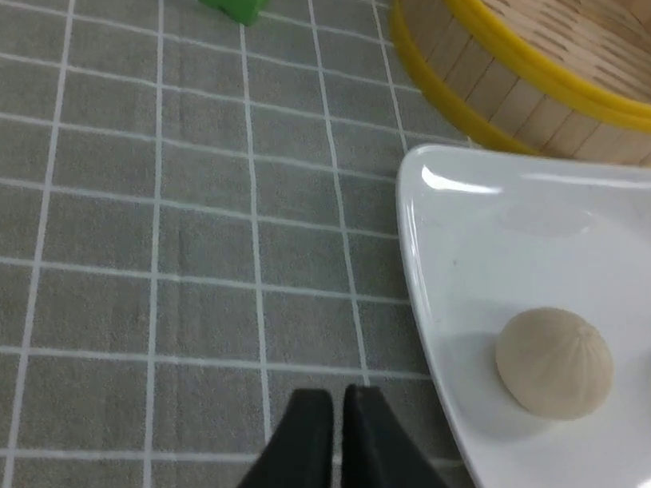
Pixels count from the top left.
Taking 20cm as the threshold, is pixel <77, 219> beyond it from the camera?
yes

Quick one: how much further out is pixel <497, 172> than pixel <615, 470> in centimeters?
8.8cm

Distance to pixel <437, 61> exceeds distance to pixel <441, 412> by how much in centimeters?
12.1cm

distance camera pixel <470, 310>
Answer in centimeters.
36.7cm

